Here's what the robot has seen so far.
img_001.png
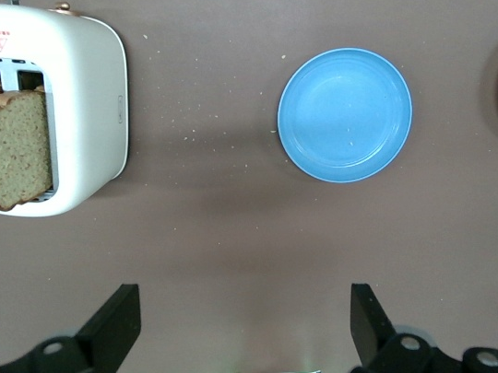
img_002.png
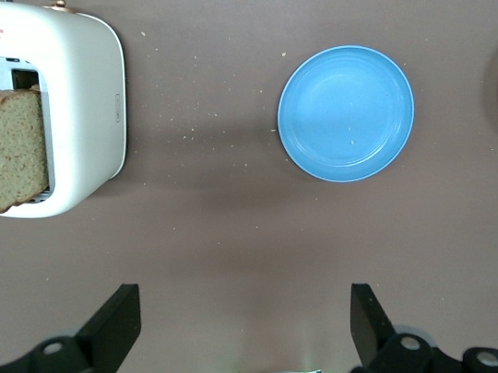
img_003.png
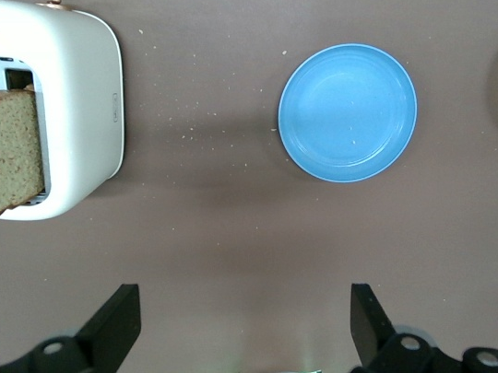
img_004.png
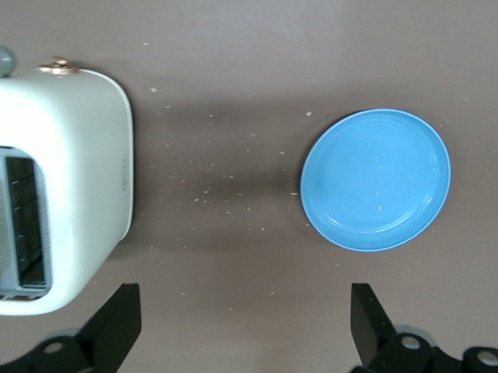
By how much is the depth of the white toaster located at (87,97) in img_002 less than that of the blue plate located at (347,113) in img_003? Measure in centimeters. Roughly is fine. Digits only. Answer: 14
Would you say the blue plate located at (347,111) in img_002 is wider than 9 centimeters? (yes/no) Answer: yes
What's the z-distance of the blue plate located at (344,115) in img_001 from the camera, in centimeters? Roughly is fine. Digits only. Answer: 54
